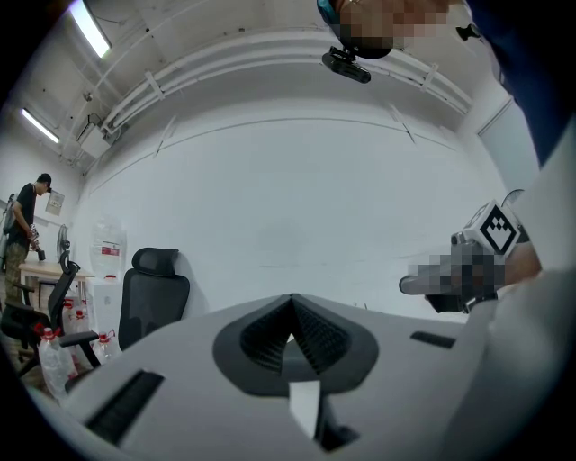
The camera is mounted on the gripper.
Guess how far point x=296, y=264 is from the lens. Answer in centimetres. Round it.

64

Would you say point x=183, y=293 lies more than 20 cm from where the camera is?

yep

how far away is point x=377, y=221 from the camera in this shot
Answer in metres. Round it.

0.69

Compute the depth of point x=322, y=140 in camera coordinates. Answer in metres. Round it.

0.85

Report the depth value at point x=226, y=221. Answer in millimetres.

713

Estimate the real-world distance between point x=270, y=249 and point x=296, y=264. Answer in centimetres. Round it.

15

